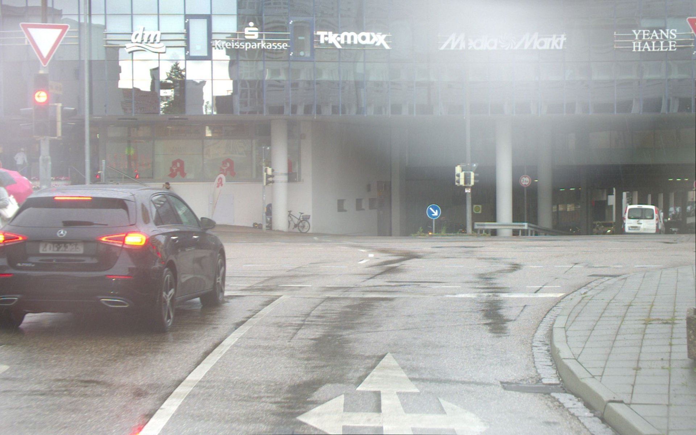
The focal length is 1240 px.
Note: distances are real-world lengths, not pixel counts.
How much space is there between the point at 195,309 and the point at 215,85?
43.3 metres

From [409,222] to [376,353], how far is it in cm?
6204

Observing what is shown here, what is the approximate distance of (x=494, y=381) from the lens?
32.7 feet

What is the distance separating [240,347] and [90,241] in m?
1.78

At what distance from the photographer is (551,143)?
69.5 meters

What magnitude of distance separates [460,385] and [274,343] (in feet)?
8.21

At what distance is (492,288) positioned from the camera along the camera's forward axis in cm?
1730

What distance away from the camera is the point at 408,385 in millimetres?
9577

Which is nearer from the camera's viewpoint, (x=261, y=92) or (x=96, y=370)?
(x=96, y=370)

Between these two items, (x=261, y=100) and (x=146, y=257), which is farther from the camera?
(x=261, y=100)

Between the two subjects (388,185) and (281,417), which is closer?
(281,417)

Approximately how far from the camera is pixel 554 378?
1009cm

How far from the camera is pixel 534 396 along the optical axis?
940 cm

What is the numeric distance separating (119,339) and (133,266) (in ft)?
2.28

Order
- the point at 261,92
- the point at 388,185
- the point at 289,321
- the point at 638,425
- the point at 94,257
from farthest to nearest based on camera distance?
1. the point at 388,185
2. the point at 261,92
3. the point at 289,321
4. the point at 94,257
5. the point at 638,425

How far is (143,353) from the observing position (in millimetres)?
10852

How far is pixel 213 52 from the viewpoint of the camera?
57.1 meters

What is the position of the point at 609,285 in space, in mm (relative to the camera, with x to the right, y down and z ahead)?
(3764, 1023, 17754)

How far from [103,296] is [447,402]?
14.2 ft

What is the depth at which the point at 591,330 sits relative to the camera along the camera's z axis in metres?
12.1

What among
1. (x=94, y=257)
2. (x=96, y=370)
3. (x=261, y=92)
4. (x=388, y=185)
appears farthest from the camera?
(x=388, y=185)

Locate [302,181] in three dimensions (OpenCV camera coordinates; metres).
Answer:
(-2.18, -1.62, 63.18)

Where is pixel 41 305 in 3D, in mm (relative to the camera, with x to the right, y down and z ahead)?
(-2900, 876, 11842)
